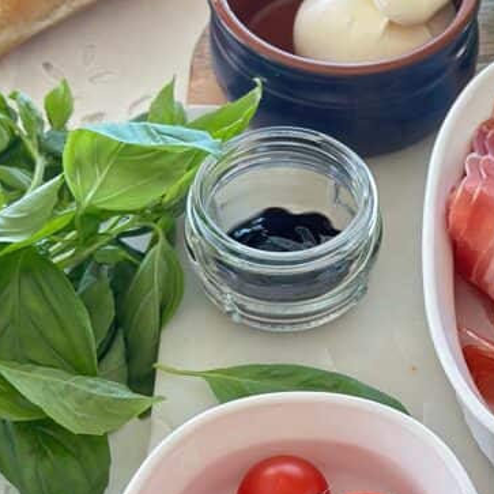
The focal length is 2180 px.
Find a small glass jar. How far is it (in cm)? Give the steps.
Pixel: (297, 192)
Edges: (281, 330), (286, 127)
Size in pixels = √((286 - 281)² + (330 - 127)²) = 203 px
Actual size ≈ 7.5 cm
Distance from the camera = focal length · actual size / size in pixels = 2180 · 7.5 / 203 = 80.5 cm
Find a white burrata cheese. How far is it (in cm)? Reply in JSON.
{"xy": [376, 6], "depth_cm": 84.6}
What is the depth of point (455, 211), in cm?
79.8
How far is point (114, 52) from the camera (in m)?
0.927
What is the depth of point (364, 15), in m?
0.850
